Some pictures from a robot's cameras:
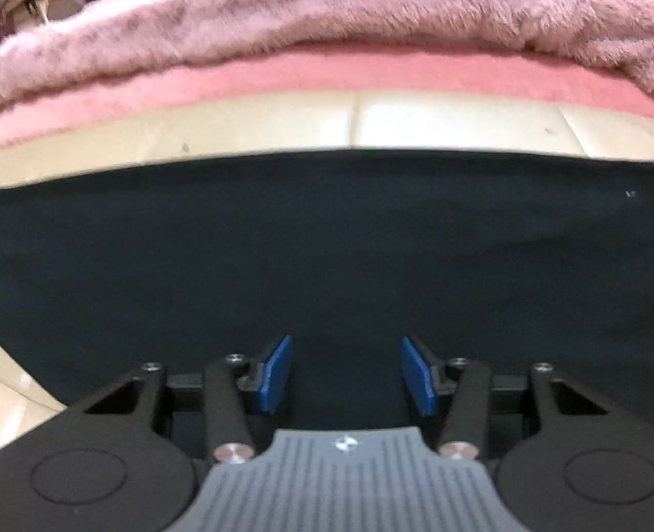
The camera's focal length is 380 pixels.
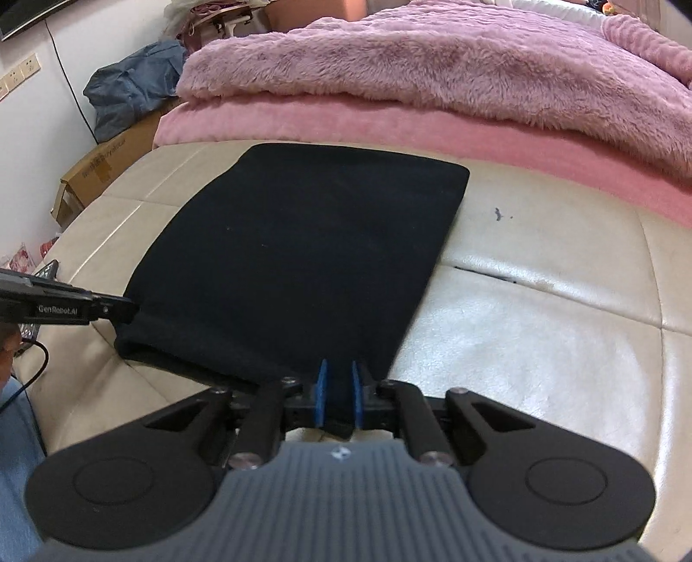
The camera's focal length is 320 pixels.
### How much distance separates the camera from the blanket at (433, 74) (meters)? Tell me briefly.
Estimated at 0.32 m.

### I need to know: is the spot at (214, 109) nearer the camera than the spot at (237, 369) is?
No.

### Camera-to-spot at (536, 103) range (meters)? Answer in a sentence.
The camera is 0.27 m from the spot at (536, 103).

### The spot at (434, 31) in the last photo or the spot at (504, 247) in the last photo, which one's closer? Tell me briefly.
The spot at (504, 247) in the last photo.

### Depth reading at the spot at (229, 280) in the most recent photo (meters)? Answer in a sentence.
Its depth is about 0.21 m.

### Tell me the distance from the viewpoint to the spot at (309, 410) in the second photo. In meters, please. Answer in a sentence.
Its depth is about 0.09 m.

